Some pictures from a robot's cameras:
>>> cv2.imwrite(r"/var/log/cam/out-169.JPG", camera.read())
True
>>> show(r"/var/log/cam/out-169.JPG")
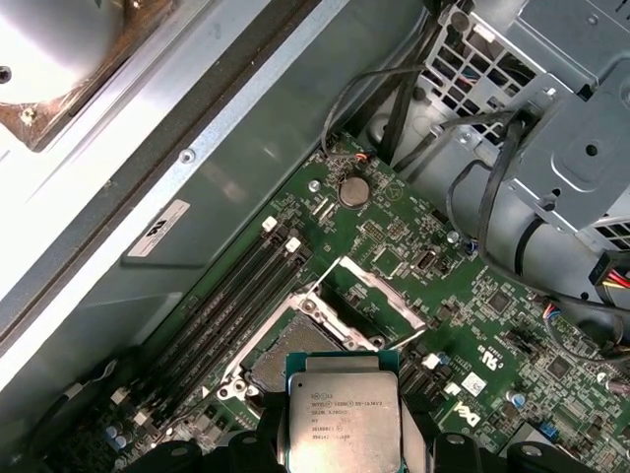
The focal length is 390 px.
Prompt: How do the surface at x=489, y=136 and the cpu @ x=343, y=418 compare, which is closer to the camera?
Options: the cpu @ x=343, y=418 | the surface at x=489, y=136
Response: the cpu @ x=343, y=418

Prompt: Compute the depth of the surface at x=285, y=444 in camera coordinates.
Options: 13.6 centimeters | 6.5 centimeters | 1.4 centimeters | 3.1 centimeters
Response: 13.6 centimeters

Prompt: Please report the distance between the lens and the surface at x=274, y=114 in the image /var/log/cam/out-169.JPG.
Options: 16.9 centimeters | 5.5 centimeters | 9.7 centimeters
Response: 16.9 centimeters

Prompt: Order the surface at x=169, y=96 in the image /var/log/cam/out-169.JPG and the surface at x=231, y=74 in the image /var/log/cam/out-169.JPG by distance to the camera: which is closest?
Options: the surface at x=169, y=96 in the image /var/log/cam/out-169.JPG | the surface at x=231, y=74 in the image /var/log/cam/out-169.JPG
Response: the surface at x=231, y=74 in the image /var/log/cam/out-169.JPG

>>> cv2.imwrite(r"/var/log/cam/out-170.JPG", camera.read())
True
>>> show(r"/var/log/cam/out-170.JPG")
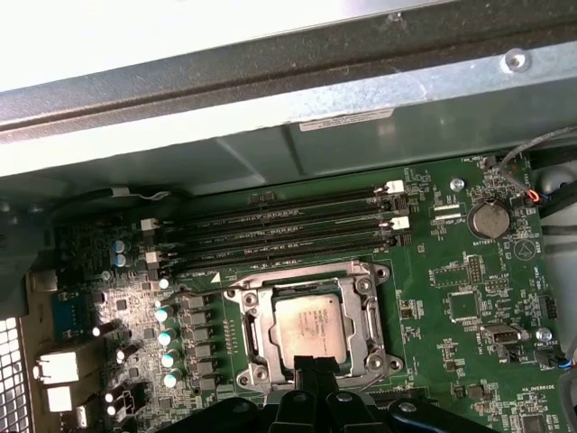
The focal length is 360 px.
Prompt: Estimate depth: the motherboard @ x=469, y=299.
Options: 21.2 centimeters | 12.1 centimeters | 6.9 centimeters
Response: 21.2 centimeters

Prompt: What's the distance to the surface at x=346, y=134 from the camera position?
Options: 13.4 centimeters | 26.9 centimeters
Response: 13.4 centimeters

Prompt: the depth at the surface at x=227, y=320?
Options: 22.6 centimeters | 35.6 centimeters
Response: 22.6 centimeters

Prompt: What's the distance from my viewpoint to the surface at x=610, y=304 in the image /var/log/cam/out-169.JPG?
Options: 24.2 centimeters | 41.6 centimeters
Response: 24.2 centimeters

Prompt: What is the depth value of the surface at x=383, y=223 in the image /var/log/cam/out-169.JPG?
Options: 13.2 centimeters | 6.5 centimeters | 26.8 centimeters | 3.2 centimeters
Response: 26.8 centimeters

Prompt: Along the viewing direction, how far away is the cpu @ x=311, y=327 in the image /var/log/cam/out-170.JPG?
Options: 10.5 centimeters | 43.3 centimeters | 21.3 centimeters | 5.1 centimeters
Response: 21.3 centimeters

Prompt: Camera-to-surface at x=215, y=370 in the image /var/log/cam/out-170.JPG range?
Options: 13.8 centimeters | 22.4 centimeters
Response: 22.4 centimeters

